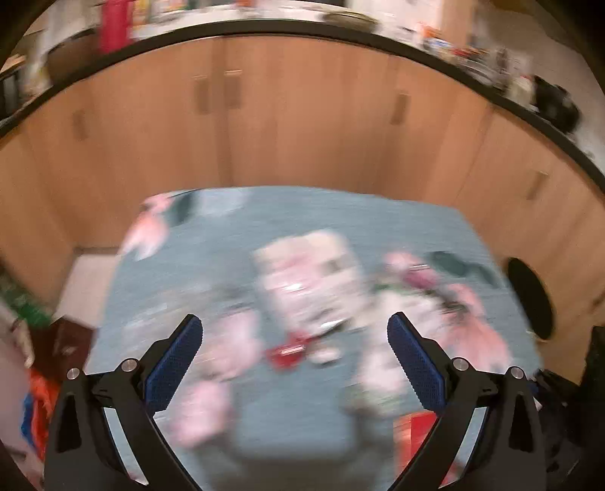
If you measured from the camera, would pixel 331,84 or pixel 256,314 be closer?

pixel 256,314

Check: pixel 426,246 nearer than 40 centimeters to camera? Write 1 for yes and 0 for no.

1

Find the distance between pixel 436,216 and the camera. In cm, please.

36.7

Depth to pixel 234,419, please. In cm, please.

16.4

depth of pixel 435,228
In cm, please.

34.5

Could you tell me how far apart pixel 426,246 and pixel 329,88 really are in cm?

43.5

